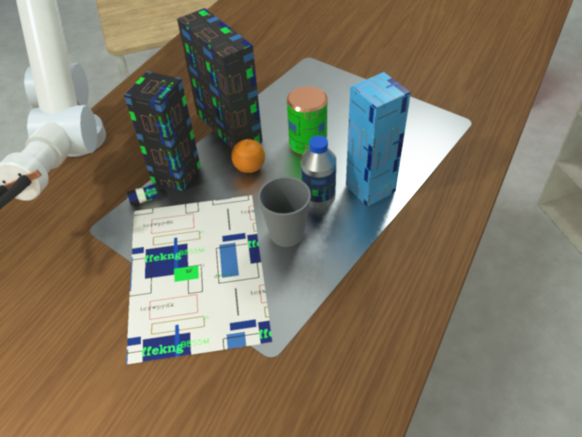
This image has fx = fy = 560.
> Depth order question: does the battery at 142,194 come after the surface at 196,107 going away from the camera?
no
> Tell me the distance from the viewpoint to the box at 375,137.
about 858 millimetres
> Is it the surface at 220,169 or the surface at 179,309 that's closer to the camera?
the surface at 179,309
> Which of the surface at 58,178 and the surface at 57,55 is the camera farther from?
the surface at 58,178
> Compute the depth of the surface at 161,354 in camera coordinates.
about 804 millimetres
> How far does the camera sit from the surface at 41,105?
about 913 millimetres
